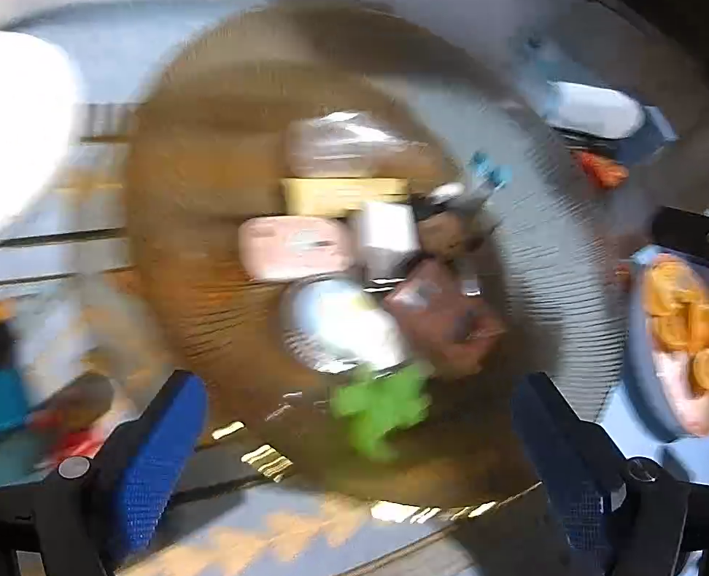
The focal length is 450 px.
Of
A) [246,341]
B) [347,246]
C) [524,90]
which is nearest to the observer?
[246,341]

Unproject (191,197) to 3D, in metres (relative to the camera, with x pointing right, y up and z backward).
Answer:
(-0.080, 0.044, -0.207)

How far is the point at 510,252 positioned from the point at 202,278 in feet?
0.682

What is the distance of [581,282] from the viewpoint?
25.5 cm

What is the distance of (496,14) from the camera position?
0.342 m

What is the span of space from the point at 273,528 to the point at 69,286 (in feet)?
0.482

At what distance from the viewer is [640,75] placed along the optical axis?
1.527 feet

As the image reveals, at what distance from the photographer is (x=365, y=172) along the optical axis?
255mm

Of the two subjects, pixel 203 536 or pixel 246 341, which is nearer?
pixel 203 536

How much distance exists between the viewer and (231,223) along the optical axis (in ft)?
0.737

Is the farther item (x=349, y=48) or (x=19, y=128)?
(x=349, y=48)

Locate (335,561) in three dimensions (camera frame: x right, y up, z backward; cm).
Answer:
(-0.9, -13.2, -18.7)

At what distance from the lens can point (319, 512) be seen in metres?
0.194

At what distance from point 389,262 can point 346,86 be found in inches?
4.94

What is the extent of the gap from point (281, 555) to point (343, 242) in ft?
0.535

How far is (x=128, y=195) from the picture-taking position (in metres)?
0.146

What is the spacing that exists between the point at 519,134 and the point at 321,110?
0.136m

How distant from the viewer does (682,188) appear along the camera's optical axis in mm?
286

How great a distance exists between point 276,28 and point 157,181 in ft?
0.361

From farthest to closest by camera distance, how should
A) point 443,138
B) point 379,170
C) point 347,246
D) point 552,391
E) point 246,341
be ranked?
point 443,138
point 379,170
point 347,246
point 246,341
point 552,391

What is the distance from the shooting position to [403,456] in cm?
18.7

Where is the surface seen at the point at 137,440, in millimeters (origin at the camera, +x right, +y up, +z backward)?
(-44, -32, -81)
